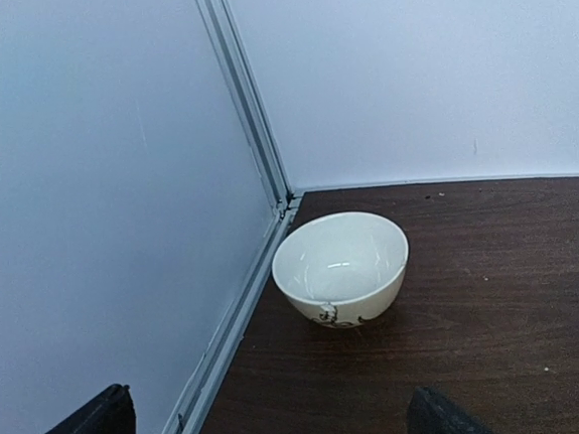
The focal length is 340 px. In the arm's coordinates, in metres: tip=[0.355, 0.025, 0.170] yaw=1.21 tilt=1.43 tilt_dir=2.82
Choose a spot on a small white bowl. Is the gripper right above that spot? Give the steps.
Small white bowl: pixel (338, 267)
Where the gripper would land: below the image
Offset right in the image ≈ 0.033 m
Offset up in the image ≈ 0.207 m
Image right, in the arm's axes = (cos(yaw), sin(yaw)) = (cos(1.21), sin(1.21)) = (0.353, 0.936)
Image up, in the arm's axes = (-sin(yaw), cos(yaw)) = (-0.936, 0.353)
Move = offset right * image right + offset up * image up = 0.033 * (0.353, 0.936) + 0.207 * (-0.936, 0.353) = (-0.182, 0.104) m
Target = tip + move = (0.355, 0.025) + (-0.182, 0.104) = (0.173, 0.129) m
Distance to move = sqrt((-0.182)^2 + 0.104^2) = 0.210 m
Lined up (within 0.02 m)? 0.210 >= 0.02, so no
